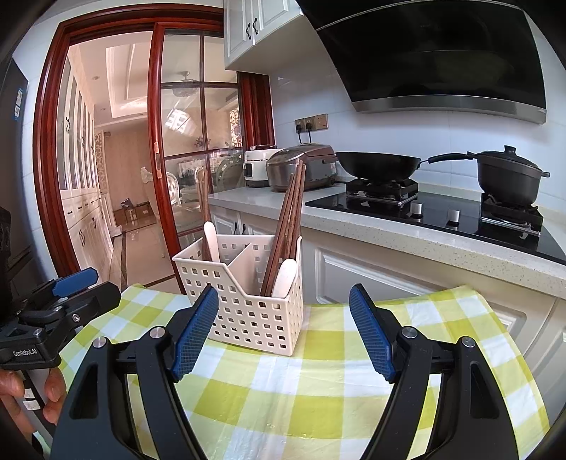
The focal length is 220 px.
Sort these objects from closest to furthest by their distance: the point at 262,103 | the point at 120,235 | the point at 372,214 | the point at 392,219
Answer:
the point at 392,219
the point at 372,214
the point at 262,103
the point at 120,235

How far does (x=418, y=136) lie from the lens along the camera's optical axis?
29.96 inches

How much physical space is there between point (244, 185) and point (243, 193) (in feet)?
1.654

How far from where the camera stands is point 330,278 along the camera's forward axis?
0.632 m

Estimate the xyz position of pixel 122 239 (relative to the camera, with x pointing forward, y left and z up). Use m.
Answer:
(3.362, 3.106, -0.101)

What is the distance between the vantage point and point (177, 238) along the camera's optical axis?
1.282 m

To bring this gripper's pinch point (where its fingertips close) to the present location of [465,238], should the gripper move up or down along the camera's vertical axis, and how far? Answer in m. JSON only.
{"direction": "up", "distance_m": 0.028}

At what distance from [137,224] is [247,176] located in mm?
4489

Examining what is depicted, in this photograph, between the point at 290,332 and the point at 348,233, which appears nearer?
the point at 290,332

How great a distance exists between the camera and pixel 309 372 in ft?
0.776

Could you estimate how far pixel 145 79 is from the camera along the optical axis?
2427 mm

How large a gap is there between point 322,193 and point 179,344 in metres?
0.865

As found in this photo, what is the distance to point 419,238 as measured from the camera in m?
0.369

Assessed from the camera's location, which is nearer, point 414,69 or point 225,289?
point 225,289

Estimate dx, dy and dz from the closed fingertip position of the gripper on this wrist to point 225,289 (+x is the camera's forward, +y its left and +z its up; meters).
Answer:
(0.113, 0.070, -0.028)

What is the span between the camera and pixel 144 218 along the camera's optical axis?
4764 millimetres

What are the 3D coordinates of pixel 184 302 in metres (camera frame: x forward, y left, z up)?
(0.400, 0.205, -0.139)

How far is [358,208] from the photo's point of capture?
58.0cm

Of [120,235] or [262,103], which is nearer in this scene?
[262,103]

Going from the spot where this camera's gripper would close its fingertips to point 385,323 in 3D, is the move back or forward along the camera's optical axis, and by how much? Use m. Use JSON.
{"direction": "back", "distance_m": 0.050}

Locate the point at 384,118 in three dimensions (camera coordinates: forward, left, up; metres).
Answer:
(0.853, -0.472, 0.548)

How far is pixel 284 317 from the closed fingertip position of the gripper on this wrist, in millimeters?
119

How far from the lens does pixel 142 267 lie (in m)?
2.222

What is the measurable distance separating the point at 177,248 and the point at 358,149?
122.3cm

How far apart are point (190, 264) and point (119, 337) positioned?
0.818ft

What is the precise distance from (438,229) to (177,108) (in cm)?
147.9

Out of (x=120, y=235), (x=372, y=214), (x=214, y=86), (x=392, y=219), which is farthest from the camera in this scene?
(x=120, y=235)
